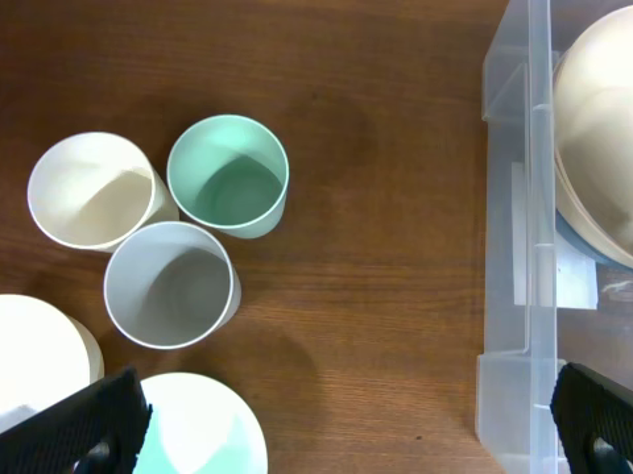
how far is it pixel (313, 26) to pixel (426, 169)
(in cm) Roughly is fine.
Around 17 centimetres.
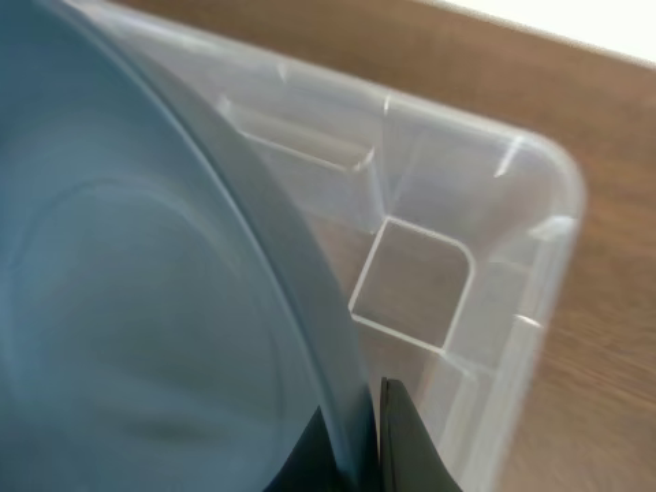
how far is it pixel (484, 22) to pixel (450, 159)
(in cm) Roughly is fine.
Around 20 centimetres.
